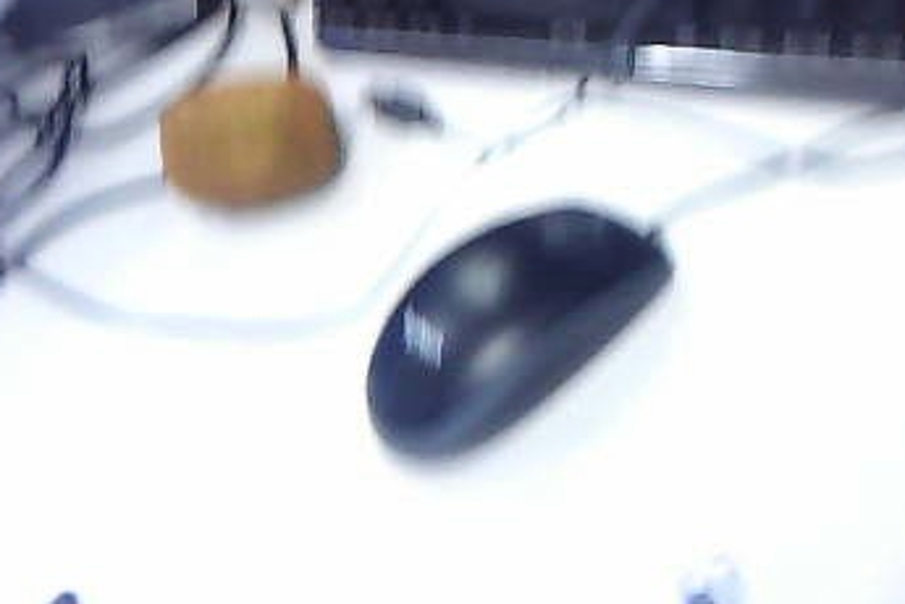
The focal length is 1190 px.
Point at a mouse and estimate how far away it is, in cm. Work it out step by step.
Location: (525, 300)
Endpoints: (376, 427), (619, 219)
Size in the image = √((619 − 376)² + (427 − 219)²) = 320 px
True size ≈ 10.0 cm
Distance = focal length × true size ÷ size in the image = 1190 × 10.0 ÷ 320 = 37.2 cm
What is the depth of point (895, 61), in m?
0.387
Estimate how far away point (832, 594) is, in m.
0.302
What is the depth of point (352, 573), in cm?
35.1
